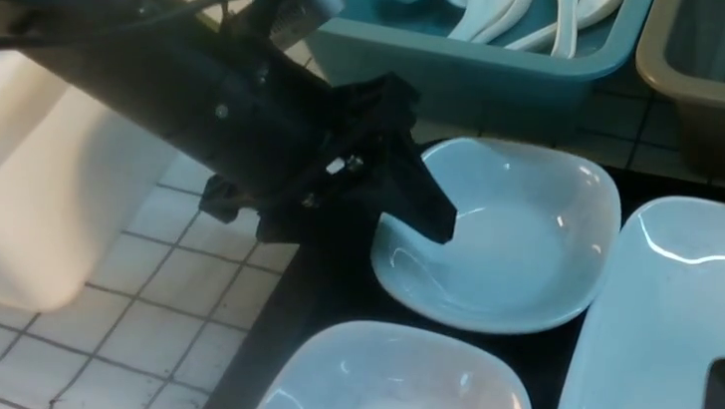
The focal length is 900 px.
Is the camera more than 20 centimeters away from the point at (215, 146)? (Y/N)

Y

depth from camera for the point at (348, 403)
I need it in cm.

45.0

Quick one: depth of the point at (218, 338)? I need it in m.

0.504

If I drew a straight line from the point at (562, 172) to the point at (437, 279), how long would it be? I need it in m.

0.093

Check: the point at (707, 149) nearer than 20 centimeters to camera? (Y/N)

N

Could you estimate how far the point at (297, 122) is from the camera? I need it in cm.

41.5

